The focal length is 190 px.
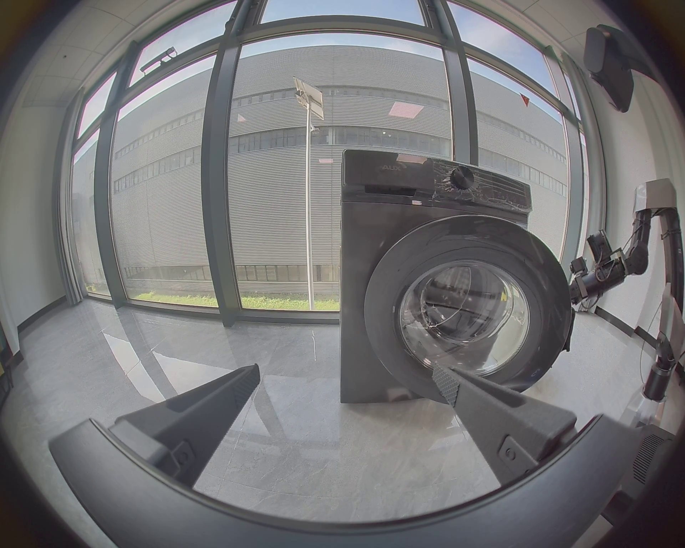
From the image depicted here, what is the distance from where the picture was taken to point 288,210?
101.4 cm

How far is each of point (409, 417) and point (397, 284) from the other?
53.3 cm

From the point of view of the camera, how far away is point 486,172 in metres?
0.372

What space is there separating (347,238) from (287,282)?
2.695 feet

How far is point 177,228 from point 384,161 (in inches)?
54.97

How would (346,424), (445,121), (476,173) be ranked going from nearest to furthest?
(476,173)
(346,424)
(445,121)

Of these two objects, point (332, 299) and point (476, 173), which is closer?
point (476, 173)

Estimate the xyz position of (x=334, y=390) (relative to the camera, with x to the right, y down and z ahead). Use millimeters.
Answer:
(-30, 482, 690)

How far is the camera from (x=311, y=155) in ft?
3.002

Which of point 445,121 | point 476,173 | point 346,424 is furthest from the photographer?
point 445,121

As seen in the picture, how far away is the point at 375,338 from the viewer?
0.475 metres

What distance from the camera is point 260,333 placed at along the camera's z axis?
105.3 centimetres

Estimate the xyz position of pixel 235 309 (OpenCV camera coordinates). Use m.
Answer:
(-0.718, 0.237, 1.139)

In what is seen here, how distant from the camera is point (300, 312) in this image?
1.214 m

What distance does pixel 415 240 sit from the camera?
1.294 ft

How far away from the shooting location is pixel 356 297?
470mm

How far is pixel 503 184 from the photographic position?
37.6 centimetres

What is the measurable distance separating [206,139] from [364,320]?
1198mm

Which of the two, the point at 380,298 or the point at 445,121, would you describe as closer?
the point at 380,298

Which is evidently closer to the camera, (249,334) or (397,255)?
(397,255)

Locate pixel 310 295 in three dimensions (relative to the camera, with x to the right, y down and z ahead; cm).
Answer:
(-20.0, 14.1, 118.0)

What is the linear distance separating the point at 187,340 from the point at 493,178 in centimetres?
160.1

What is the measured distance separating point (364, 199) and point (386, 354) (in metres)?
0.413
